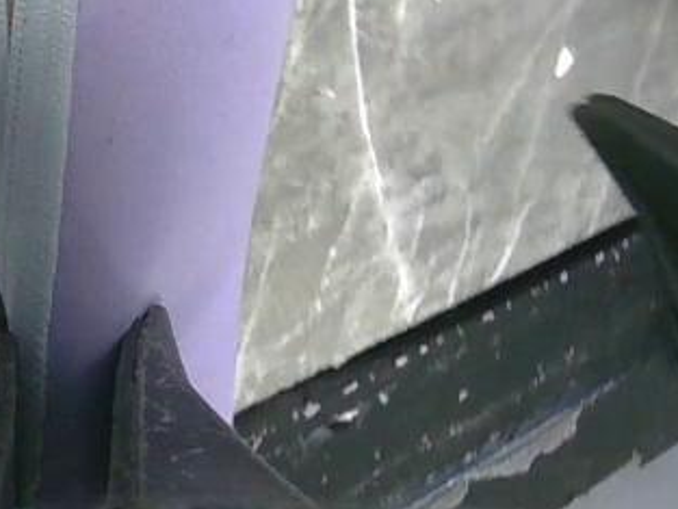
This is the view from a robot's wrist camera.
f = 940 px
[INFO] point [607, 87] z-depth: 0.353 m
[INFO] point [401, 206]-to-point [449, 492] depth gap: 0.062 m
[INFO] point [568, 317] z-depth: 0.385 m
[INFO] true distance point [206, 237] to point [449, 492]: 0.248 m
[INFO] point [473, 89]/point [206, 237] farther from lens: point [473, 89]
[INFO] point [3, 447] distance to camera: 0.089 m
